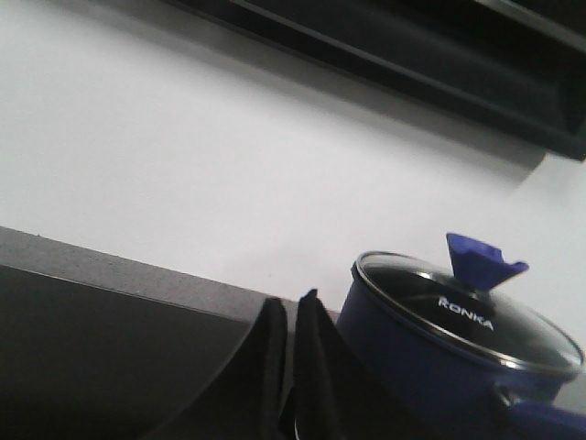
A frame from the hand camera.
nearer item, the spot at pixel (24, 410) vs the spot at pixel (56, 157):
the spot at pixel (24, 410)
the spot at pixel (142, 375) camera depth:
37.7 cm
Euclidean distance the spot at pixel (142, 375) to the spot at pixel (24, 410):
9.0 cm
